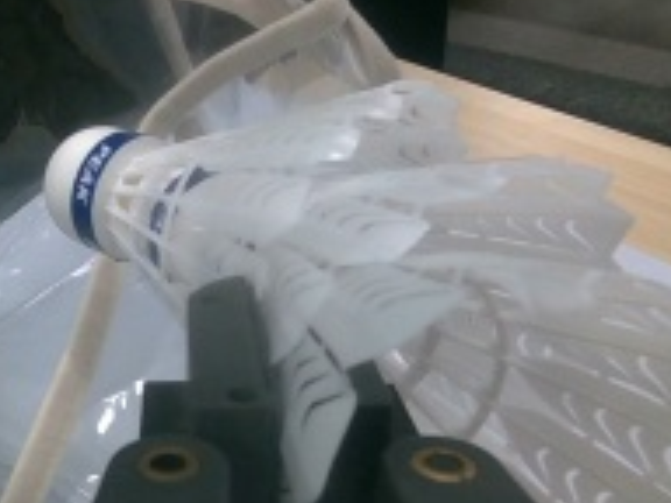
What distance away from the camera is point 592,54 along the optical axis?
173.2 centimetres

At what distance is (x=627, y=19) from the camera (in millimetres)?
1810

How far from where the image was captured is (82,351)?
179mm

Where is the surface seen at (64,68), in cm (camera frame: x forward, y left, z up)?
(38.2, 14.1, 9.6)

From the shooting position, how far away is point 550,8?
188.4 cm

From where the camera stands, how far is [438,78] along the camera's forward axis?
568mm

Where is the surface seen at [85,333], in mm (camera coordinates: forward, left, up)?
(180, 62, -20)

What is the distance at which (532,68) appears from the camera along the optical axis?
5.679 ft

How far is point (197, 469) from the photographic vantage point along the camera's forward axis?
0.223ft

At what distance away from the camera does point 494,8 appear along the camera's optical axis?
6.310 ft

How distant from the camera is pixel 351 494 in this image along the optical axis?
0.259 feet
